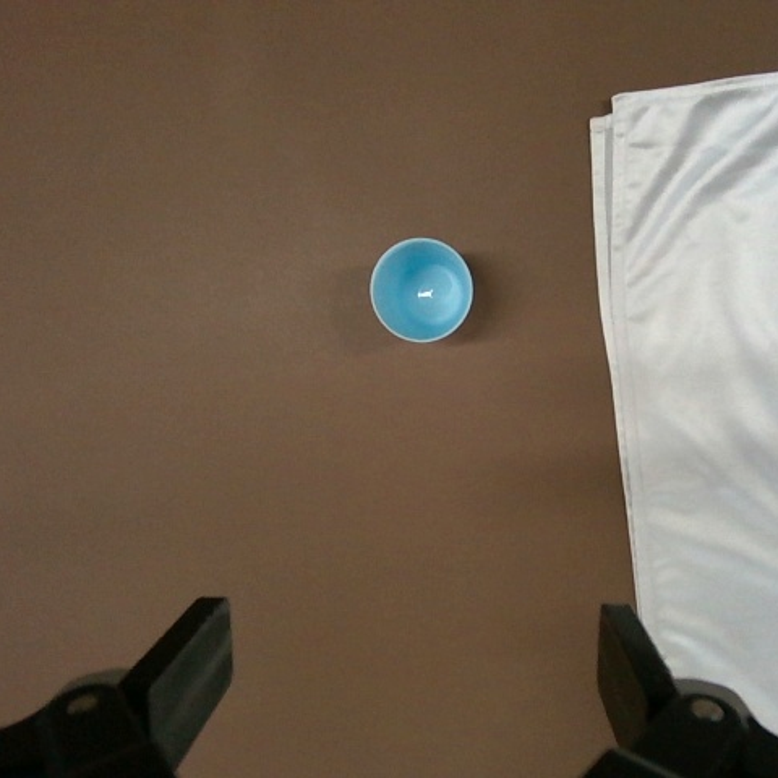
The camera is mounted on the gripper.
- how far is the hand from the blue cup near (x=422, y=292) at the finger tips
Use cm. Roughly is fine.
- ~41 cm.
